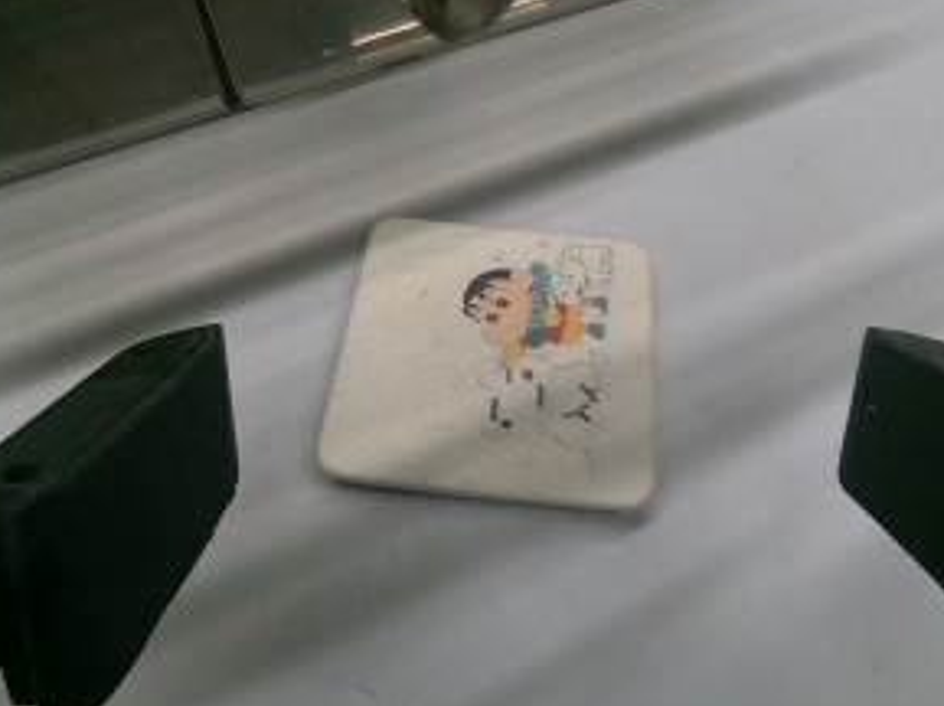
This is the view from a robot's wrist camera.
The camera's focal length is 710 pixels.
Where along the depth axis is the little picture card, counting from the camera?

134 mm

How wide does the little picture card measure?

60 mm

